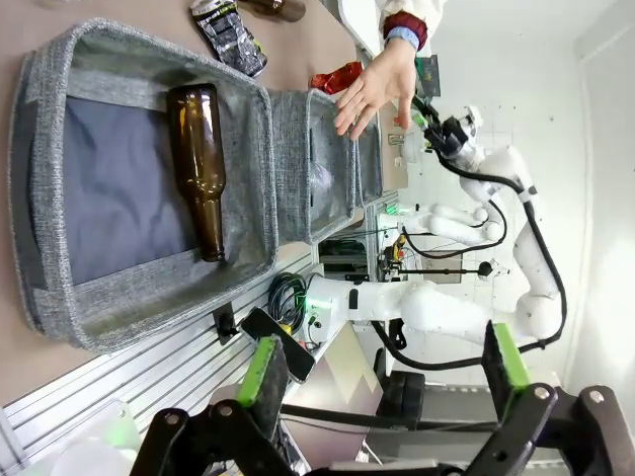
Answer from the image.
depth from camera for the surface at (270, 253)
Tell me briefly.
The camera is 442 mm from the surface at (270, 253).
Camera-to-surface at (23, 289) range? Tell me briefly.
209 mm from the camera.
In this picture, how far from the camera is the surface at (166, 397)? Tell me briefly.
About 531 mm.
